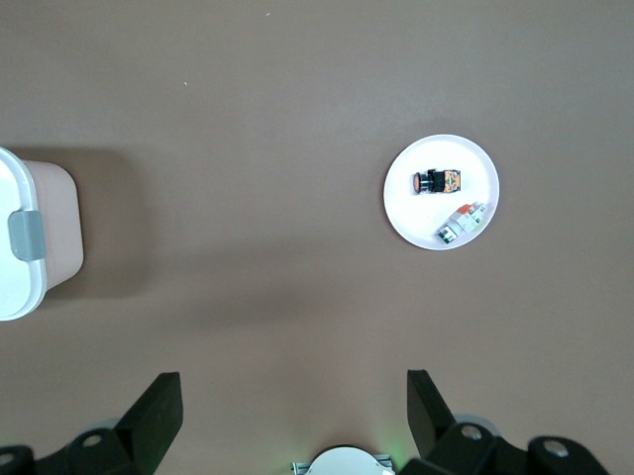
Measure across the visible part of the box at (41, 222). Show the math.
Real size ≈ 20.7 cm
Edge pixels: (41, 162), (41, 301)
Size in pixels = 301 − 162 = 139 px
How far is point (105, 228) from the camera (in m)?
0.648
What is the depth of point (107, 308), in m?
0.672
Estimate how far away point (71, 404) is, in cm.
70.5
